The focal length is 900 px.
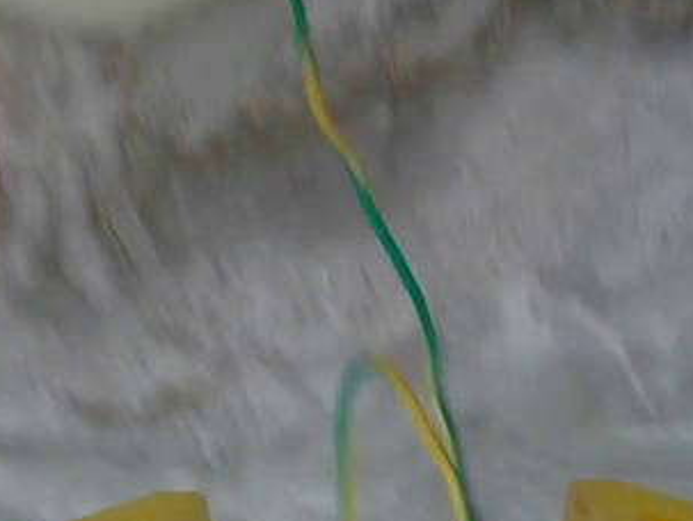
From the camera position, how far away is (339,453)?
8.57 inches

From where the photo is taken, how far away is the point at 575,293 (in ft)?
0.677

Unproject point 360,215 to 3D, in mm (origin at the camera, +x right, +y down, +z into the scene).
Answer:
(3, -11, 218)

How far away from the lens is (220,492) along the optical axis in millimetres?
224

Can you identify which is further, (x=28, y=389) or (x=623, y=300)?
(x=28, y=389)

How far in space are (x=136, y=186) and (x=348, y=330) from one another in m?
0.067

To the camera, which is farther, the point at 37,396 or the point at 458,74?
the point at 37,396

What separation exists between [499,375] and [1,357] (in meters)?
0.129

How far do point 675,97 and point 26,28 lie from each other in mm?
169

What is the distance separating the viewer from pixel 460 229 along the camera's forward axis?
213 millimetres

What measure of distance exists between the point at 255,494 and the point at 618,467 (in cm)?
8.6

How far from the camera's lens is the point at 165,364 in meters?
0.228

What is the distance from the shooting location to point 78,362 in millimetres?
233

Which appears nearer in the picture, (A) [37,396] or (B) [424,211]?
(B) [424,211]

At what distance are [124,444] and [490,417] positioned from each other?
0.301ft

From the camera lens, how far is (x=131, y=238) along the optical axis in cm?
23.1

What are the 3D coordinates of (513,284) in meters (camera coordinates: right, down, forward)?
(0.039, 0.005, 0.209)

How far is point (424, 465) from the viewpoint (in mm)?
213

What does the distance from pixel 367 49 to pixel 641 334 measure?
9.5cm

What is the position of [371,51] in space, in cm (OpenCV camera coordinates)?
(0.6, -5.2, 21.9)

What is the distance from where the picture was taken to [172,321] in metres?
0.228
